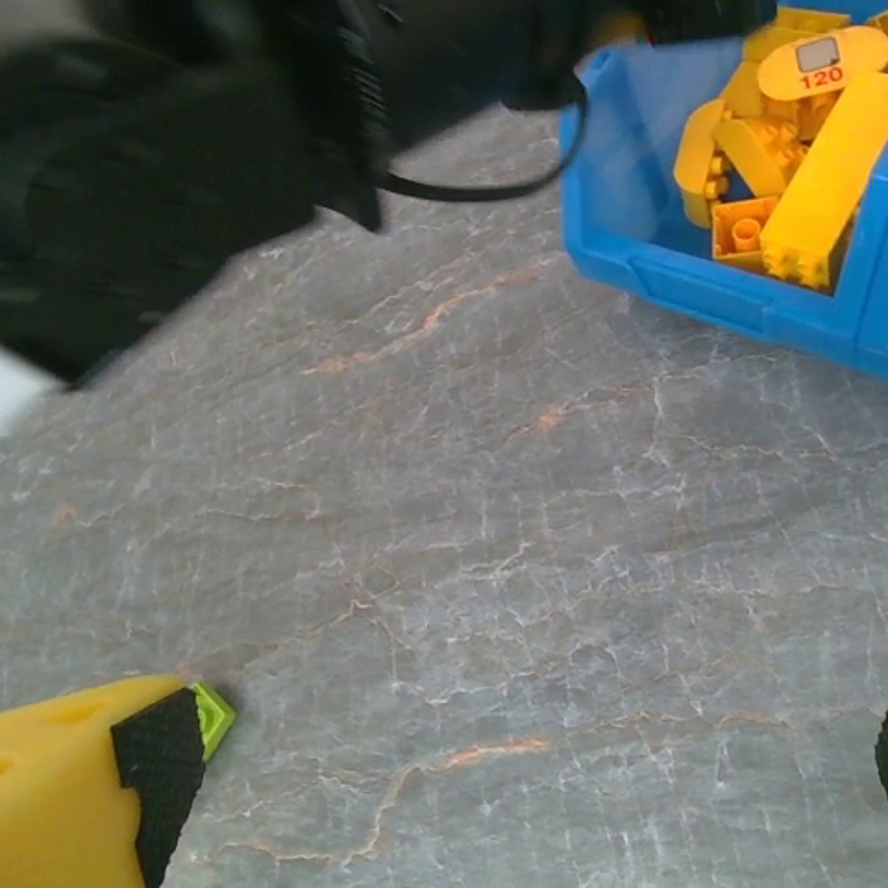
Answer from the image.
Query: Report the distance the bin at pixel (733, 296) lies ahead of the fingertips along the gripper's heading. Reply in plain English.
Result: 25.7 centimeters.
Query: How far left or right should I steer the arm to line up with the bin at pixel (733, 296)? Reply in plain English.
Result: Roughly 9.0 centimeters to the right.
